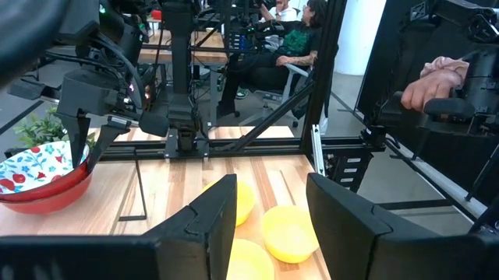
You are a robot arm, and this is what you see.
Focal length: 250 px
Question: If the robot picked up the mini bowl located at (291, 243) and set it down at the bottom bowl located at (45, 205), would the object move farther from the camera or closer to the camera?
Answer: closer

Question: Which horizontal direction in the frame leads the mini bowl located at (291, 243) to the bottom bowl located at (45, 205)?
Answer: left

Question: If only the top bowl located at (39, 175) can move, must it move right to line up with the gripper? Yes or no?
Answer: Yes

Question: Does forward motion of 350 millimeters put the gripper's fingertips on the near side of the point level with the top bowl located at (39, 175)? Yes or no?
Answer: No

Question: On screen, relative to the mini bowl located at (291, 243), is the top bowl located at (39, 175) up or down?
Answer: up

